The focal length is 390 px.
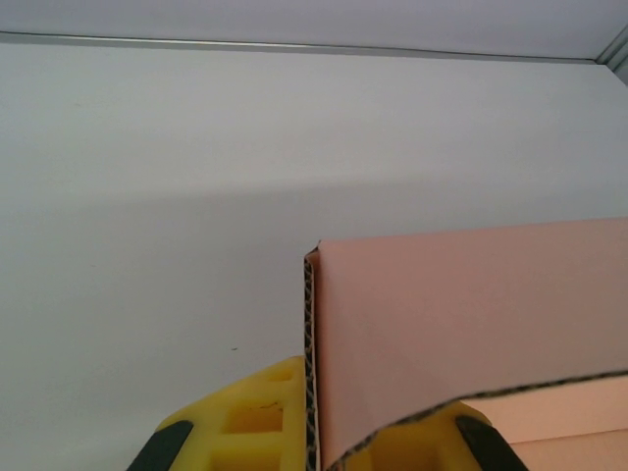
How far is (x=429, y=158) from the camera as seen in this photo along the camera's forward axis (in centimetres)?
42.0

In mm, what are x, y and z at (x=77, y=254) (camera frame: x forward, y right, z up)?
(272, -167, -14)

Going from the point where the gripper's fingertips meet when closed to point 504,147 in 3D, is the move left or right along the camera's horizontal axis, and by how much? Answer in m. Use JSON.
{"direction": "right", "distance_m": 0.234}

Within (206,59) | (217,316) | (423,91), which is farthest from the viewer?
(423,91)

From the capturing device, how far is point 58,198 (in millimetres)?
293

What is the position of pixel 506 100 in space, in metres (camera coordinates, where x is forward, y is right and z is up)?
(0.527, 0.271, 0.186)

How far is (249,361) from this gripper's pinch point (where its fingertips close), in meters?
0.178

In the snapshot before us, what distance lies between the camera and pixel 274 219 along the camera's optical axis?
0.329m

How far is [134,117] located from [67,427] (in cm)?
26.2

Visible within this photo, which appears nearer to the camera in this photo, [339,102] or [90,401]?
[90,401]

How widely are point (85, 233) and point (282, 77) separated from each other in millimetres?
274

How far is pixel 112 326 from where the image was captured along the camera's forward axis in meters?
0.251

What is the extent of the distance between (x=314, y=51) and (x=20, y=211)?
1.211 ft

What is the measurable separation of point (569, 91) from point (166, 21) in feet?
1.915

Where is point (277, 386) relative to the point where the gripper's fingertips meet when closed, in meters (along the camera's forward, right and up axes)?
(-0.018, -0.009, 0.005)

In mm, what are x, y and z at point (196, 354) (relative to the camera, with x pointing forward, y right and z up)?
(253, -75, -79)

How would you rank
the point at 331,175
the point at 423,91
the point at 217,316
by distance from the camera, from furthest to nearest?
the point at 423,91 > the point at 331,175 > the point at 217,316

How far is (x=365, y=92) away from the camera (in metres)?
0.461

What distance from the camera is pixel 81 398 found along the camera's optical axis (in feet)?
0.737

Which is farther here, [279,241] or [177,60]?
[177,60]

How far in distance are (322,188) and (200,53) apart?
0.223m

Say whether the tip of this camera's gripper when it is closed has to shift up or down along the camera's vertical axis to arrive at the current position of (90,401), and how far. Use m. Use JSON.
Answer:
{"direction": "down", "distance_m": 0.064}

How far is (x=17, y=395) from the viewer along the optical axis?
218mm

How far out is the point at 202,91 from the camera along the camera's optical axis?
1.303 ft

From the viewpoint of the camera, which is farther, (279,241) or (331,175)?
(331,175)

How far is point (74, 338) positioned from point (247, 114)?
25.7 cm

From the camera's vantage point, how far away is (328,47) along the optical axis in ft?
1.641
